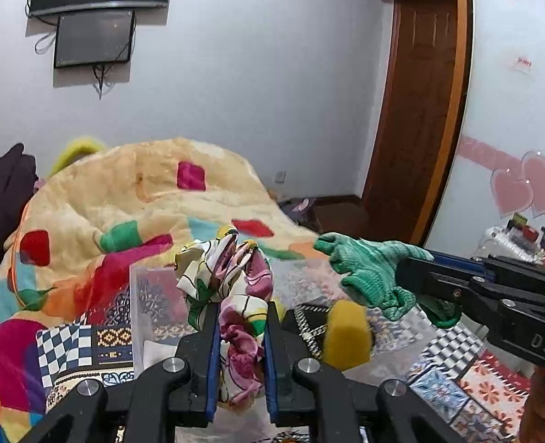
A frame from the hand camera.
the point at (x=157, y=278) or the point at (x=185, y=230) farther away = point at (x=185, y=230)
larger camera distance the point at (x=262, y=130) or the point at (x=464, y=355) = point at (x=262, y=130)
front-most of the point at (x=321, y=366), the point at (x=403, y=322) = point at (x=321, y=366)
